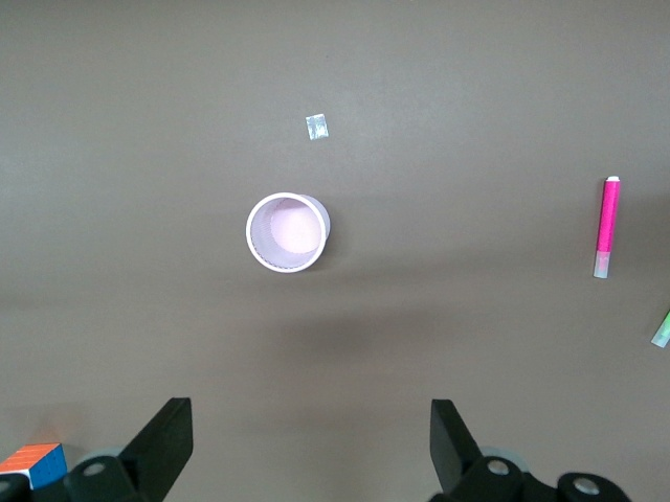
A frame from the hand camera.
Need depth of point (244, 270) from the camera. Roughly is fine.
22 inches
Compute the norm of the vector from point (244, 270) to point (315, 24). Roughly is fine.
13 inches
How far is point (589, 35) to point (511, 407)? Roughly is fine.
20 inches
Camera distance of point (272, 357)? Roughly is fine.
23 inches
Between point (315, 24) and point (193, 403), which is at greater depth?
point (193, 403)
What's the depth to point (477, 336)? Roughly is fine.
22 inches
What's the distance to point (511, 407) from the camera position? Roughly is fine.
23 inches
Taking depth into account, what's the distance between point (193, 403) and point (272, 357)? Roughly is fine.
6 inches
